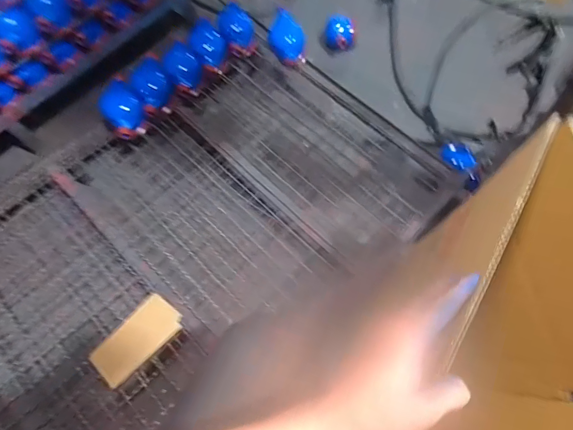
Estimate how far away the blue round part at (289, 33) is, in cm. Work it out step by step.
Endpoints: (285, 10), (285, 65)
Actual size ≈ 12.9 cm
Size in pixels = 65 - 10 = 55 px
Focal length ≈ 380 px
Depth = focal length × actual size / size in pixels = 380 × 12.9 / 55 = 89.1 cm
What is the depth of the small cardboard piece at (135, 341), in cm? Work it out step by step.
Endpoints: (172, 305), (100, 377)
Actual size ≈ 18.4 cm
Size in pixels = √((172 - 100)² + (377 - 305)²) = 102 px
Depth = focal length × actual size / size in pixels = 380 × 18.4 / 102 = 68.5 cm
